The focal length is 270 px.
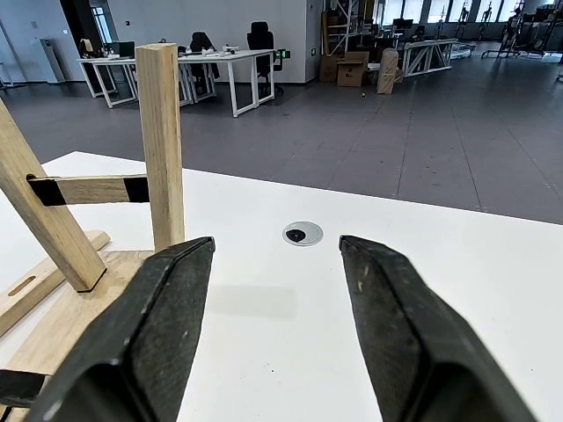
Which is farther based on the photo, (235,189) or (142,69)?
(235,189)

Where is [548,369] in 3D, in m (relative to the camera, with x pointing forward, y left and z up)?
(0.211, -0.219, -0.114)

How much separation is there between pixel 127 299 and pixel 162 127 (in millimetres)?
161

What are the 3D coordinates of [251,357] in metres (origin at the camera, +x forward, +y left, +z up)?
(0.234, 0.023, -0.113)

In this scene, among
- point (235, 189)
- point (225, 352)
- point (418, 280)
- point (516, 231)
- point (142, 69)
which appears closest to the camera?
point (418, 280)

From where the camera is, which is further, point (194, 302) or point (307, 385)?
point (307, 385)

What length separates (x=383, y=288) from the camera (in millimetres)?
65

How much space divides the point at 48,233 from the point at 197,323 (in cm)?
24.7

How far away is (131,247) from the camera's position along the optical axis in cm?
37.4

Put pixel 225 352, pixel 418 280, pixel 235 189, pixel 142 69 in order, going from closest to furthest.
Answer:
pixel 418 280 → pixel 142 69 → pixel 225 352 → pixel 235 189

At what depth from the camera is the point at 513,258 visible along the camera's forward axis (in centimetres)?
30.6

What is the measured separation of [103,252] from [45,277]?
0.06 meters

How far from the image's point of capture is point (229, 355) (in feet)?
0.78

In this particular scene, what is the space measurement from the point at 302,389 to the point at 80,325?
0.699 feet

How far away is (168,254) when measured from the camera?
75 millimetres

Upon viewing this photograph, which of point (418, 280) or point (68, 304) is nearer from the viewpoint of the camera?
point (418, 280)

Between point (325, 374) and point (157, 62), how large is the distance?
25.3 cm

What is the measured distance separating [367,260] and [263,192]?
400mm

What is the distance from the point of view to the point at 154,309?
59 mm

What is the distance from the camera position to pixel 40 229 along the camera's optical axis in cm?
24.3

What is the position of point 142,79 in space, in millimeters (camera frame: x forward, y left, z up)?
(169, 85, 94)

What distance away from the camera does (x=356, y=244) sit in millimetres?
84

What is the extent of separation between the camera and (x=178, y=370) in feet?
0.23
